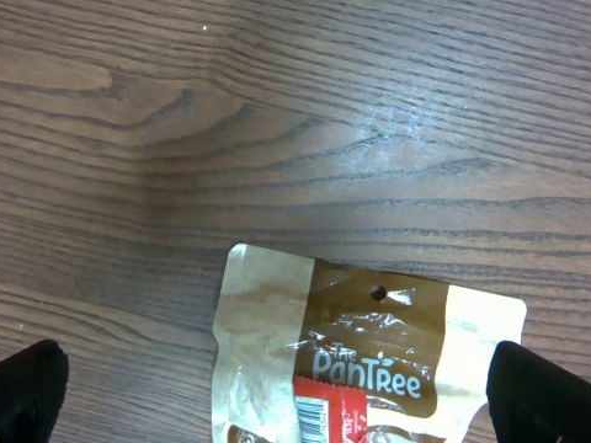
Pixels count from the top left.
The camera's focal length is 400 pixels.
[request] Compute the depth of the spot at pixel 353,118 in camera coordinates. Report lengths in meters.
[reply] About 0.191 meters
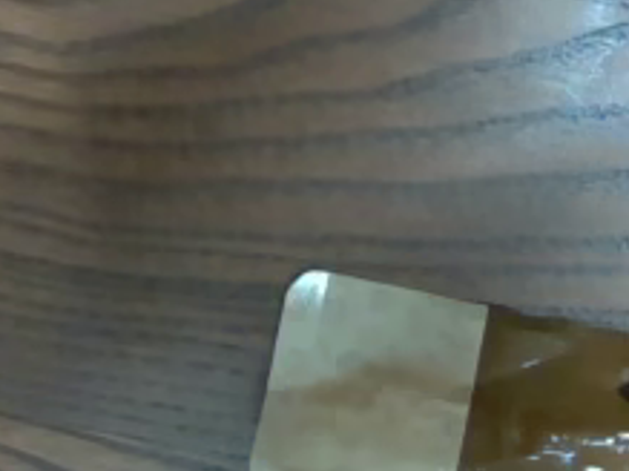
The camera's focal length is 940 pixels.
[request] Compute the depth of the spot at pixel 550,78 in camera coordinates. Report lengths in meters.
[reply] About 0.190 meters
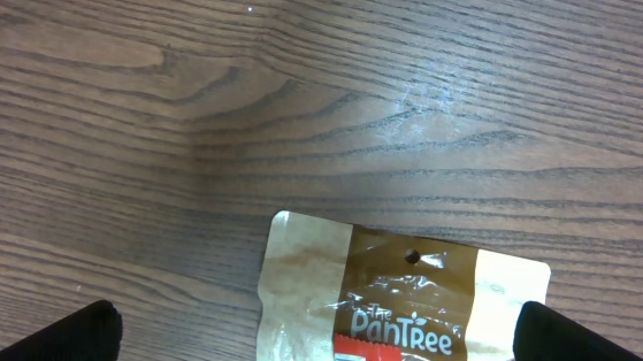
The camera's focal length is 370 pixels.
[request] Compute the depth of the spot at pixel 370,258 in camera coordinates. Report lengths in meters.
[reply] About 0.198 meters
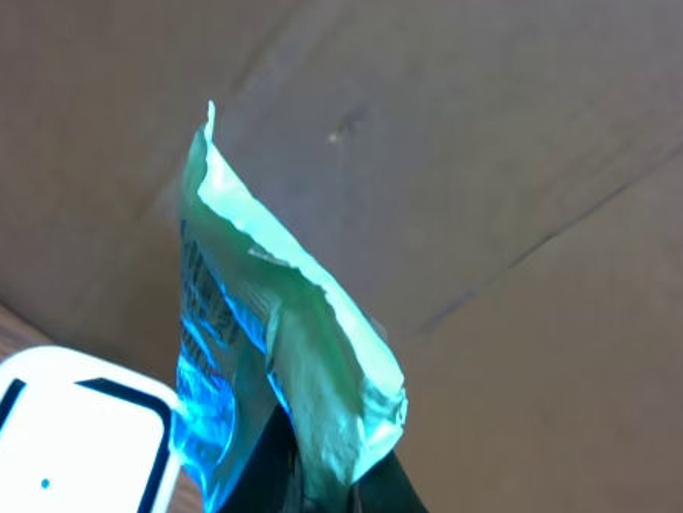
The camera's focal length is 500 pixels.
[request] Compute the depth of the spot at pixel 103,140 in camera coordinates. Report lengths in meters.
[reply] About 0.232 meters
